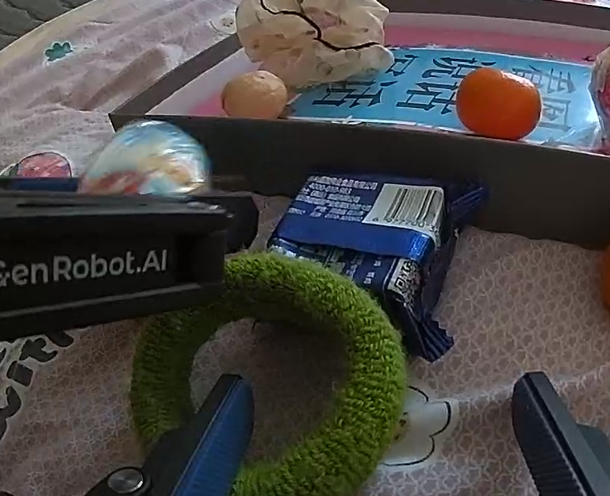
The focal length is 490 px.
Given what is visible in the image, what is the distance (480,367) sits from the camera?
130 millimetres

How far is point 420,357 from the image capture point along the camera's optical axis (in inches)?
5.19

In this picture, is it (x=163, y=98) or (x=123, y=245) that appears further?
(x=163, y=98)

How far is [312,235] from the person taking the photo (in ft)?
0.487

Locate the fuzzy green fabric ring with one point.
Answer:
(273,399)

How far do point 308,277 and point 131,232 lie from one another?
5.1cm

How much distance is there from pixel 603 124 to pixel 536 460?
0.158 meters

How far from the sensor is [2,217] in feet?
0.209

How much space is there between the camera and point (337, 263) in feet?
0.463

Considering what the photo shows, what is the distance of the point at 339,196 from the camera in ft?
0.530

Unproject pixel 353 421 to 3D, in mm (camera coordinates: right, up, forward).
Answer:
(10, -38, 103)

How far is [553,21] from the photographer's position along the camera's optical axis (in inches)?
11.39

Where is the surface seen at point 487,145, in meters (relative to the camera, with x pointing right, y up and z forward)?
(0.058, 0.033, 0.146)

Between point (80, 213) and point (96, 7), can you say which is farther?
point (96, 7)

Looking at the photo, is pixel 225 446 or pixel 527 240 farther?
pixel 527 240

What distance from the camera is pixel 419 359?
136 millimetres

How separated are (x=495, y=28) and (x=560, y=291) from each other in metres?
0.252

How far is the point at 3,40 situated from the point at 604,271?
821mm
